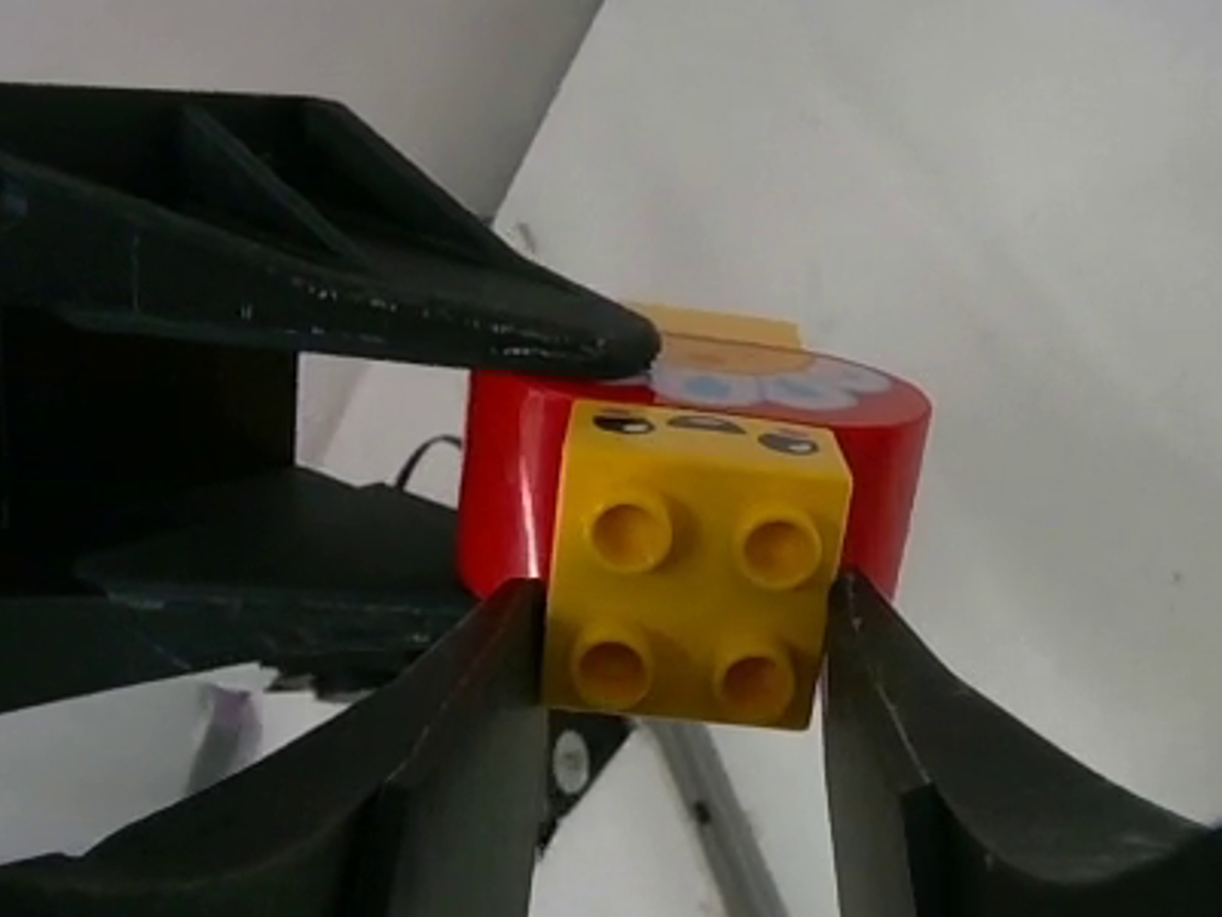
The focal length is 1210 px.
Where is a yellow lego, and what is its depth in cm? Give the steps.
Location: (704, 521)
Edges: (680, 717), (713, 413)
Apparent size = √((713 − 680)² + (717 − 413)²) = 306 px
Physical size ≈ 3.6 cm
Distance = focal length × physical size ÷ apparent size = 1210 × 3.6 ÷ 306 = 14.2 cm
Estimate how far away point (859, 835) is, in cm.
10.1
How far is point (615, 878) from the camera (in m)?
0.55
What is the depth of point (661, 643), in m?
0.14
